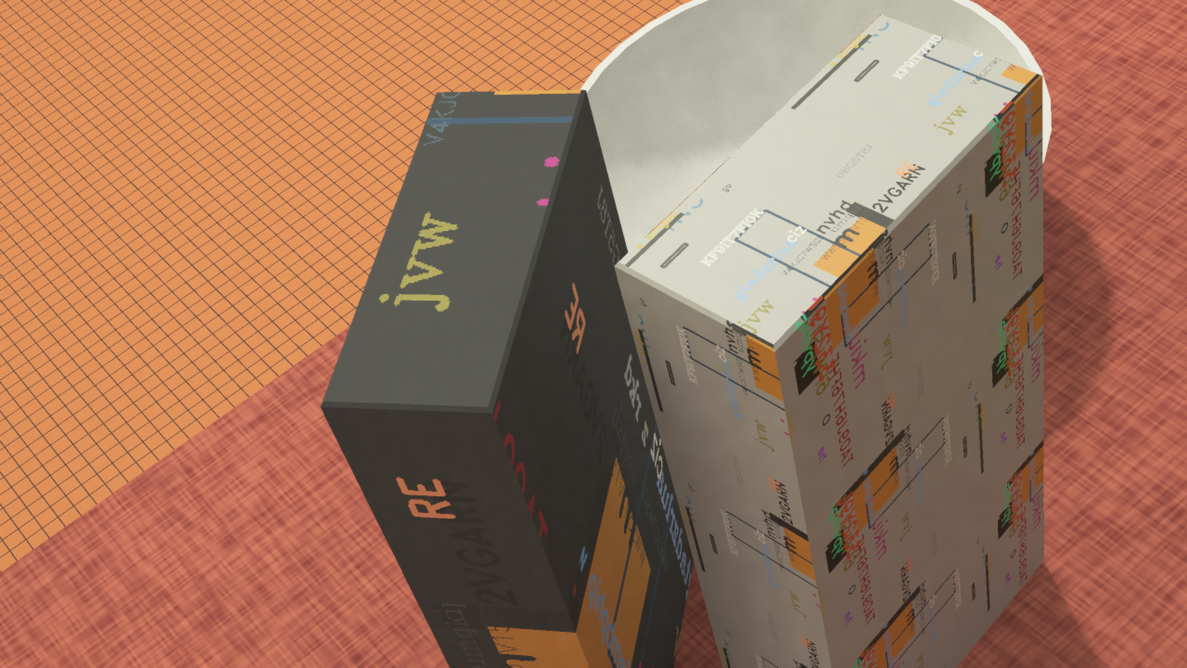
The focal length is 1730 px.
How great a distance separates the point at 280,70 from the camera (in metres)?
1.842

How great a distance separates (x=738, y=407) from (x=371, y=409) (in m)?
0.070

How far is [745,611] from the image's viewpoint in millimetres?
405

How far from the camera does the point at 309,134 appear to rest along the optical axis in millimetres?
1763

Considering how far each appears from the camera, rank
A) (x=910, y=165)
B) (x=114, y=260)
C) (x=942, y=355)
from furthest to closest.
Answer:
1. (x=114, y=260)
2. (x=942, y=355)
3. (x=910, y=165)

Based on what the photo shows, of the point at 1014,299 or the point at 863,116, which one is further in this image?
the point at 1014,299

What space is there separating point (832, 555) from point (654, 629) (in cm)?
9.4

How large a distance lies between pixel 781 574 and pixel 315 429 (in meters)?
0.222

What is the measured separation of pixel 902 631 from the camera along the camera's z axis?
1.359 feet

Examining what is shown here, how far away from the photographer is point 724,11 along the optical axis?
1.918 ft

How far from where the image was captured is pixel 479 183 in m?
0.362

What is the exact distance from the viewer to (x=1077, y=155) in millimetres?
568

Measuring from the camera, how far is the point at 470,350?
0.331 meters

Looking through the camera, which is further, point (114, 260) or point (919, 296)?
point (114, 260)

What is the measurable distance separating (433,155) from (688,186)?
8.74 inches

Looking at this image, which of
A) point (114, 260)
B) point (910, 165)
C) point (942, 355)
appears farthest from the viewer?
point (114, 260)

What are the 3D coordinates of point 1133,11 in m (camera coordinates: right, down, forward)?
(0.190, -0.113, 0.608)

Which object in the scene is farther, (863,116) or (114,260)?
(114,260)

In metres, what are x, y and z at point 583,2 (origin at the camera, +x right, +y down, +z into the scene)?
(-0.010, -0.348, 1.818)

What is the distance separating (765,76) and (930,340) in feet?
0.829

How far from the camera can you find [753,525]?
368 mm

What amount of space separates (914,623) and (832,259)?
0.133m

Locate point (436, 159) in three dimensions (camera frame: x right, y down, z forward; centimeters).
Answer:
(-3.4, -3.7, 36.9)
